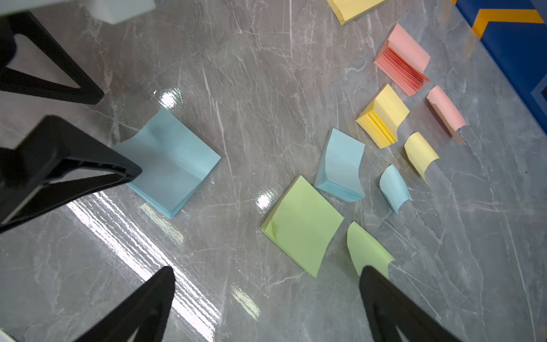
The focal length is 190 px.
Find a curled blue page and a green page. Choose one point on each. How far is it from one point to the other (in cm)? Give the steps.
Curled blue page: at (394, 188), depth: about 27.0 cm
Green page: at (300, 225), depth: about 22.1 cm
Difference in the image plane: about 14.4 cm
Depth difference = 27.0 - 22.1 = 4.9 cm
Distance = sqrt(difference in the image plane^2 + depth difference^2) = sqrt(14.4^2 + 4.9^2) = 15.2 cm
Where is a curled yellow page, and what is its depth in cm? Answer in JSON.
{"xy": [422, 154], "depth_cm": 28.9}
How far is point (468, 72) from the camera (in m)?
0.337
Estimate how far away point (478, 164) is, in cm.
32.2
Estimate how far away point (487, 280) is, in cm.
30.2
